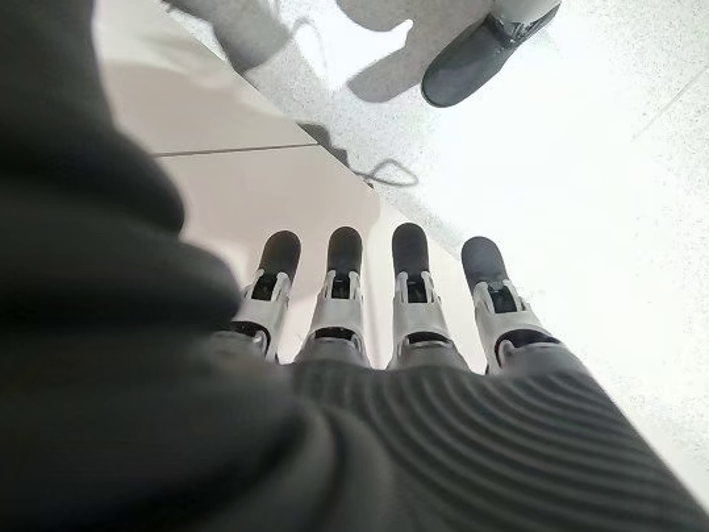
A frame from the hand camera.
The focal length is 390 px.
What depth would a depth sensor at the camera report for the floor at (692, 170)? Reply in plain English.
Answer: About 17.3 inches.
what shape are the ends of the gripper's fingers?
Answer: Rounded, like blunt capsules
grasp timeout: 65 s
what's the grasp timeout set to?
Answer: The grasp timeout is 65 s.
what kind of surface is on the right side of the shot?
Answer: It's a pale, speckled floor with bright light washing out part of it.
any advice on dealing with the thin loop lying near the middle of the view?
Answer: Pinch it gently with the fingertips and lift slowly, in case it's snagged on something.
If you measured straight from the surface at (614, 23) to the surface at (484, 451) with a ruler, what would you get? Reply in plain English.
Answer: Straight line: 21.0 inches.
